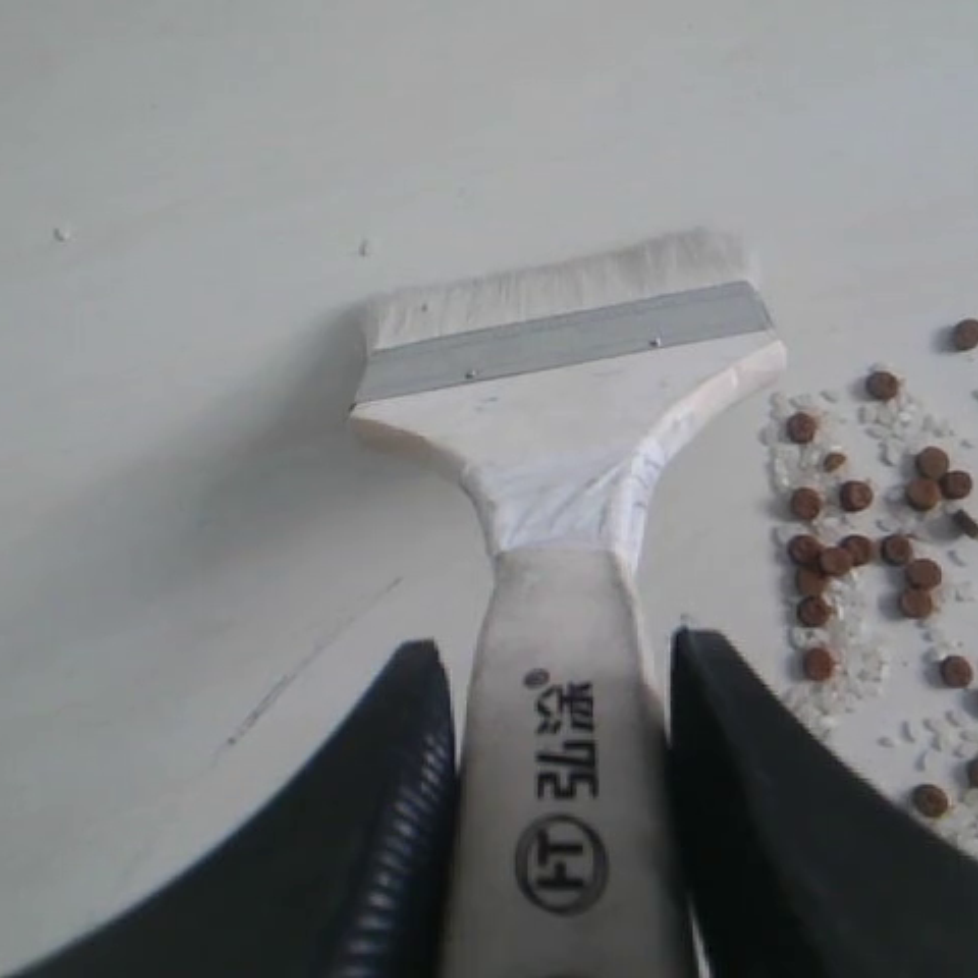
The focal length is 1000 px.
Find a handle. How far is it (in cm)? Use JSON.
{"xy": [565, 881], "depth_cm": 9.2}
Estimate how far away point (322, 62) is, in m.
0.297
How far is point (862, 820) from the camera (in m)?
0.077
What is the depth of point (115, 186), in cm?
30.0
